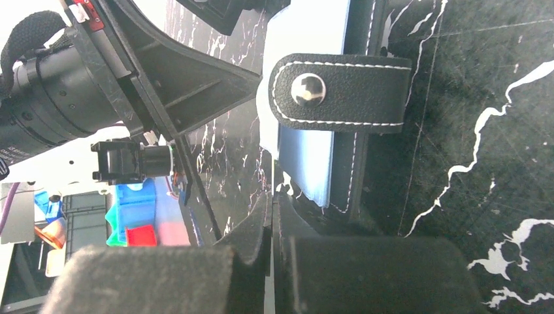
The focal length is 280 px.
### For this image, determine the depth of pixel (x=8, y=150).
18.6 cm

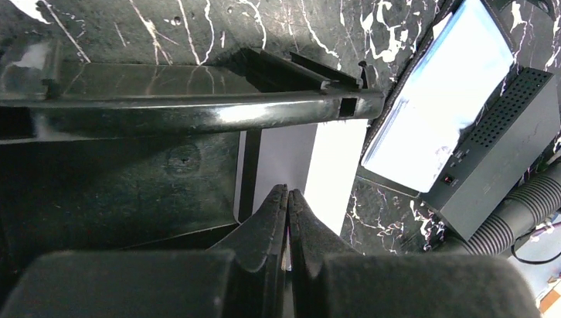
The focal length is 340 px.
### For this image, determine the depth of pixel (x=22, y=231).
15.6 cm

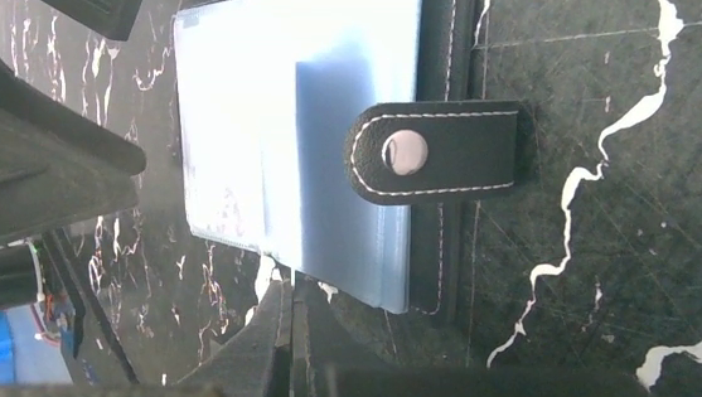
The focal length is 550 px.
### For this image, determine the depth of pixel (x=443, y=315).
15.8 cm

